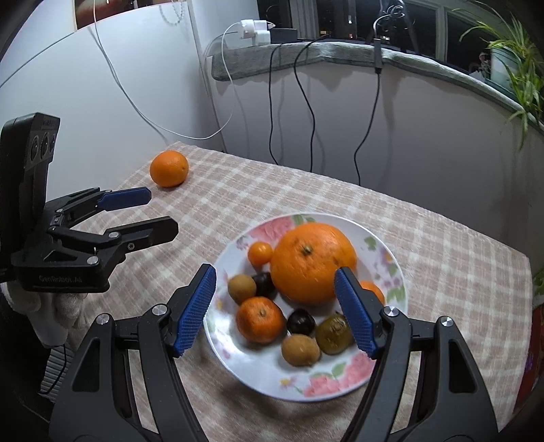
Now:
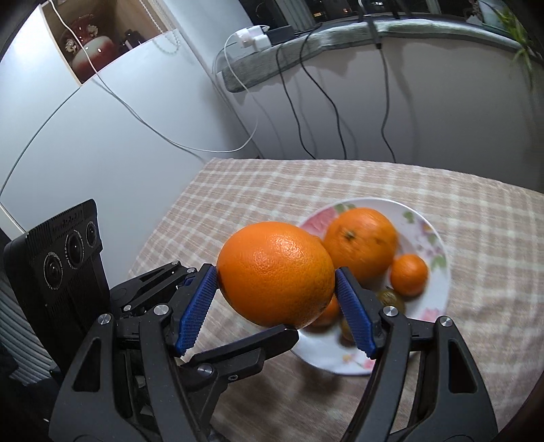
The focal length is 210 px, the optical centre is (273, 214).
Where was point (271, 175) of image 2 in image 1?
[231, 171]
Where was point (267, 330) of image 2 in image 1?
moved
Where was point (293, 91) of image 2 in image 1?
[277, 93]
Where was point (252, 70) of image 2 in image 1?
[242, 62]
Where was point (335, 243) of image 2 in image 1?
[288, 256]
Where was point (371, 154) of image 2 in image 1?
[337, 174]
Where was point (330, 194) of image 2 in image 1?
[289, 204]
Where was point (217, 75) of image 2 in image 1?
[207, 59]
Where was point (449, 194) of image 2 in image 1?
[414, 228]
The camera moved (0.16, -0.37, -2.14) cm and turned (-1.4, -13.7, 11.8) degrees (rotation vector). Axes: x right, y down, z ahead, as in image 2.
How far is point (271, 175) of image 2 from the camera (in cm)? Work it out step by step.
Match in image 1: (231, 171)
Lens distortion: small
Without the rotation = (231, 171) rotated by (1.4, 13.7, -11.8) degrees = (273, 171)
Shift in y = 171 - 175 = -4 px, too small to triangulate
Depth ~ 37.2 cm
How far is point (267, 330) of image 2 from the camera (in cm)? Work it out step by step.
Match in image 1: it moved, so can't triangulate
Depth ~ 9.4 cm
